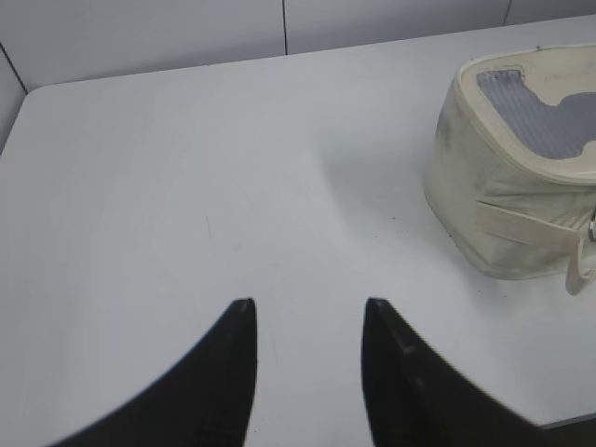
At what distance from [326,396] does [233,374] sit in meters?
0.295

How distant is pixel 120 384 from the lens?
37.4 centimetres

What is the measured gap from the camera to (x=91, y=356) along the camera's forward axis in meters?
0.391

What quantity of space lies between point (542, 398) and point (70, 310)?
0.403 m

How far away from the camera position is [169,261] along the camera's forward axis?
17.85 inches

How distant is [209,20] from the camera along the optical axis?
66.0 cm

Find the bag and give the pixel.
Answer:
(507, 178)

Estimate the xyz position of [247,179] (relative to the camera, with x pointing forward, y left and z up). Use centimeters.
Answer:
(52.5, 5.8, 3.3)

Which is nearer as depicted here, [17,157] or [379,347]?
[379,347]

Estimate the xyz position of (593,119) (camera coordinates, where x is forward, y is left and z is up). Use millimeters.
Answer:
(350, -224, 67)

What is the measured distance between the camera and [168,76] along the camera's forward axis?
2.238 feet

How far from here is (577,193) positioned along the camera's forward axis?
1.095ft

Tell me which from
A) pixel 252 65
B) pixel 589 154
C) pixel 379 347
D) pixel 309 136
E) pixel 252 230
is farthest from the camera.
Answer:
pixel 252 65

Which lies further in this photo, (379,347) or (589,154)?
(589,154)

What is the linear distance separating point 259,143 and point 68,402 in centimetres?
33.6

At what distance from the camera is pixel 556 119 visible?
0.353 metres

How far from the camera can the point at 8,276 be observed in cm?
45.3

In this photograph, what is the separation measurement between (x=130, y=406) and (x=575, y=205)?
1.183ft
